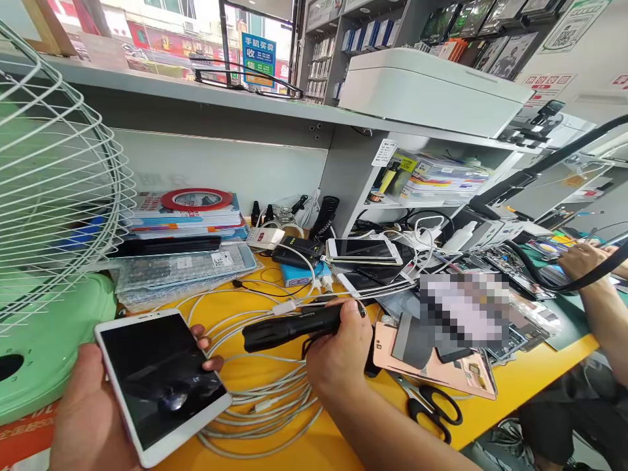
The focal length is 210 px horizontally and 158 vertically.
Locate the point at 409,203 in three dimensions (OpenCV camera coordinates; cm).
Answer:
(20.0, -8.8, 42.8)

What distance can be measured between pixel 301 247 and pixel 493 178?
486mm

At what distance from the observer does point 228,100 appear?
0.215 metres

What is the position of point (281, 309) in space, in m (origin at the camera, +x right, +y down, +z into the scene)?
(-0.052, 0.157, 0.339)

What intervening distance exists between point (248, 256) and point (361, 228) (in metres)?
0.341

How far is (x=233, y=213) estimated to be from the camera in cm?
42.4

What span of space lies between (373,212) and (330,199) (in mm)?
209

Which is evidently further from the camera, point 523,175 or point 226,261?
point 523,175

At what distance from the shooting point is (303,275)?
1.270 ft

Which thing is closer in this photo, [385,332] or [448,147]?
[385,332]

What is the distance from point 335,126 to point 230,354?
21.30 inches

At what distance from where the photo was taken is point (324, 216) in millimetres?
441

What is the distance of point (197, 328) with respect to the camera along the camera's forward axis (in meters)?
0.256

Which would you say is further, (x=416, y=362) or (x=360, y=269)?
(x=360, y=269)

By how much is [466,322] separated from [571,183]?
2.828ft

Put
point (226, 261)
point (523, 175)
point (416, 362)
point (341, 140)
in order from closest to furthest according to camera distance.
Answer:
point (416, 362), point (226, 261), point (341, 140), point (523, 175)

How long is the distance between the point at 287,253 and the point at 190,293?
6.93 inches

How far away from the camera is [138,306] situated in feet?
1.069

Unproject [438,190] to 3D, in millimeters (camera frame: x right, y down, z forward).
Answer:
(259, -126, 423)

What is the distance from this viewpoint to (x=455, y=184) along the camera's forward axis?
43.0cm

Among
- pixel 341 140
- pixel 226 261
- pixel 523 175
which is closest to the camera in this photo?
pixel 226 261

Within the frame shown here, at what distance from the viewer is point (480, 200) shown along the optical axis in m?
0.557

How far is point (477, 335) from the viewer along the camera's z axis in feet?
1.122
